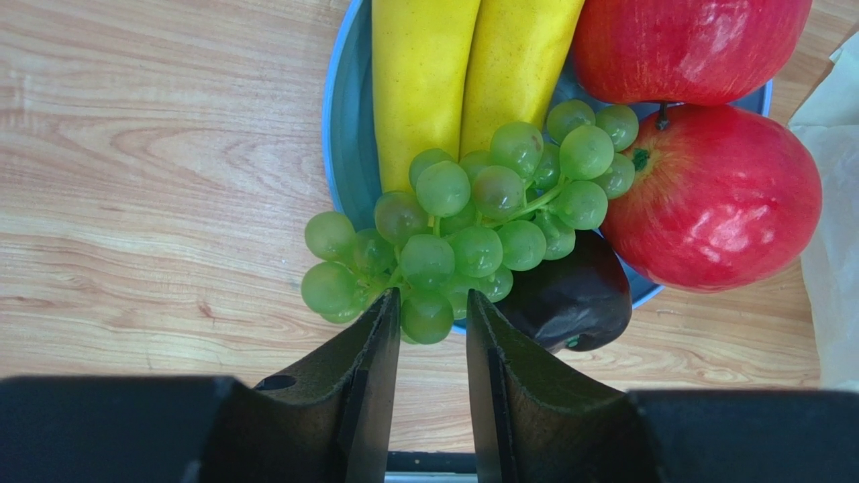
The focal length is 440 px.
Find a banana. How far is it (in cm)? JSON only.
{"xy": [421, 27], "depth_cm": 13.6}
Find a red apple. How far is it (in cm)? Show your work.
Location: (711, 223)
Opposite edges: (688, 290), (745, 111)
Span in the image = sqrt((745 - 688)**2 + (290 - 111)**2) = 188 px
Actual span ~ 7.2 cm
Distance = focal length * actual span / span in the image = 440 * 7.2 / 188 = 16.9 cm
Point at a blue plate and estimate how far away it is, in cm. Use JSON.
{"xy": [350, 155], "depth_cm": 17.6}
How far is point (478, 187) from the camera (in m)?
0.146
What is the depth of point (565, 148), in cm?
15.4
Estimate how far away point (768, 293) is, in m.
0.278
